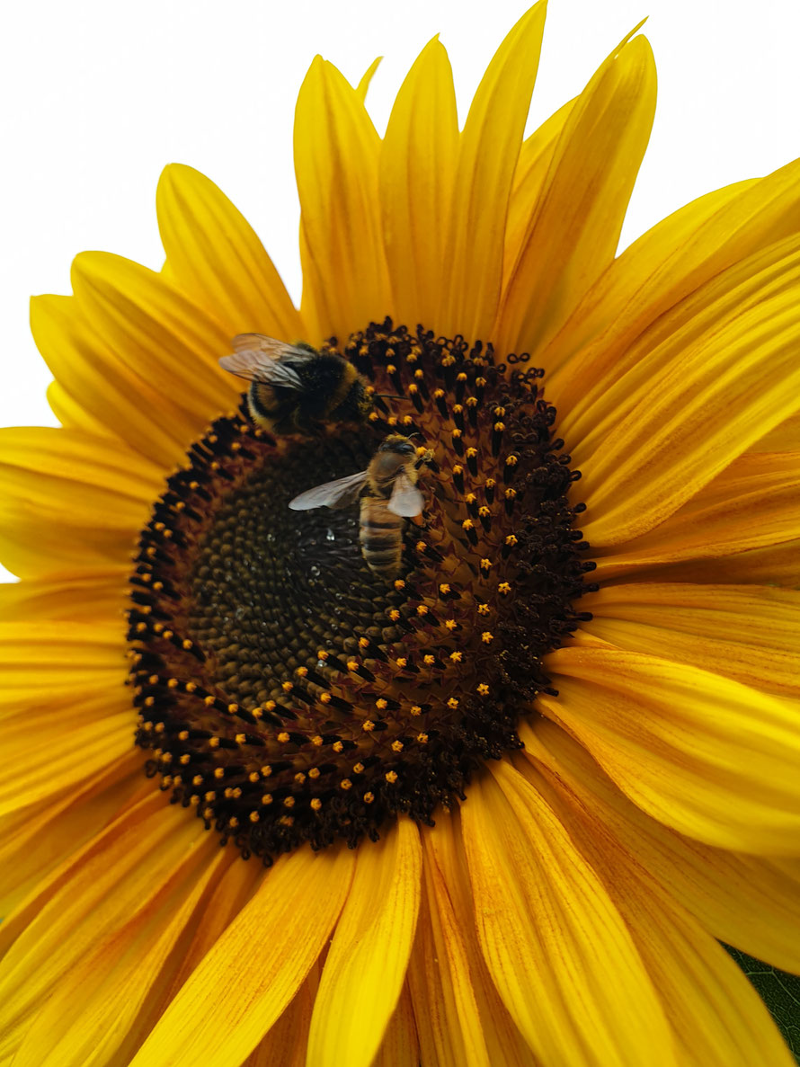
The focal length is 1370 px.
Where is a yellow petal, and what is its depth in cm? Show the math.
Position in the image: (581, 200)
Endpoints: (516, 351), (644, 38)
Size in the image = sqrt((644 - 516)^2 + (351 - 38)^2) = 338 px
Physical size ≈ 3.5 cm
Depth = focal length * physical size / size in the image = 1370 * 3.5 / 338 = 14.2 cm
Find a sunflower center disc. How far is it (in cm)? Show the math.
Position in the image: (338, 636)
Endpoints: (198, 811), (538, 371)
Size in the image = sqrt((538 - 198)^2 + (811 - 371)^2) = 556 px
Physical size ≈ 5.8 cm
Depth = focal length * physical size / size in the image = 1370 * 5.8 / 556 = 14.3 cm
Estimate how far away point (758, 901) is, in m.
0.11
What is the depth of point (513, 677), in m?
0.13
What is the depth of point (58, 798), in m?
0.15
